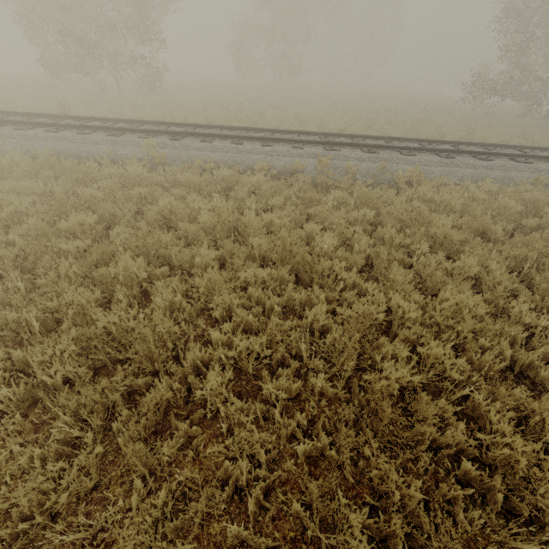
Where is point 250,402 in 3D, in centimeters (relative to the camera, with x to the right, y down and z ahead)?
(-26, 137, 293)

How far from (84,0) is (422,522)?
89.9ft

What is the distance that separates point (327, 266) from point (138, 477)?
3559mm

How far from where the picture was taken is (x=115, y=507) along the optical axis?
7.47 feet

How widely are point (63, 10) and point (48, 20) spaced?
4.67 feet

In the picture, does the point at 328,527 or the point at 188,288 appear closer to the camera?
the point at 328,527

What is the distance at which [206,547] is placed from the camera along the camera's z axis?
222 centimetres

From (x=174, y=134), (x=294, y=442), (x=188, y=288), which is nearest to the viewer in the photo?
(x=294, y=442)

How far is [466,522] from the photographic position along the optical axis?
91.4 inches

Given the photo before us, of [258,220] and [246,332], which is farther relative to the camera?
[258,220]

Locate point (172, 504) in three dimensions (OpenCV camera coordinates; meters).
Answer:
(-0.90, 2.03, 2.42)

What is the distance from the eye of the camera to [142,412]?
264cm

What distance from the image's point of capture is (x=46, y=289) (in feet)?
13.3

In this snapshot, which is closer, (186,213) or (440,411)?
(440,411)

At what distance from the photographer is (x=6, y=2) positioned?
922 inches

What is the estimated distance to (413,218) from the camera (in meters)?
6.23

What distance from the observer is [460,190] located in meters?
7.91

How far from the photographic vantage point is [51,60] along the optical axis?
1861 cm

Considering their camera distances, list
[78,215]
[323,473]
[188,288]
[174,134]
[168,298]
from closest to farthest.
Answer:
[323,473]
[168,298]
[188,288]
[78,215]
[174,134]

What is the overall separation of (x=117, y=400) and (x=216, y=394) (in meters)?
0.98

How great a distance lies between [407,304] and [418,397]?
4.25 ft

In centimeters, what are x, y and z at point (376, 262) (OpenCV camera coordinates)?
(195, -22, 527)

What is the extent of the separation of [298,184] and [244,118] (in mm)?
8863
